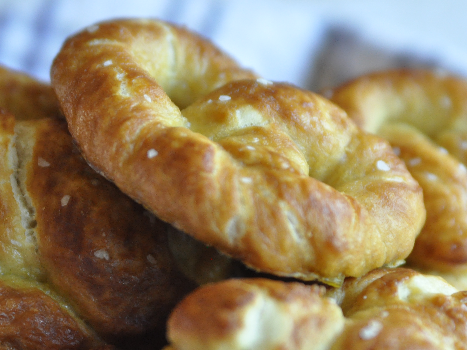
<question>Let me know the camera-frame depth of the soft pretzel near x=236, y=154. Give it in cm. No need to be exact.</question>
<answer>24 centimeters.</answer>
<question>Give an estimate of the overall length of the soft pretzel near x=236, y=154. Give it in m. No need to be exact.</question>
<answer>0.10 meters.</answer>
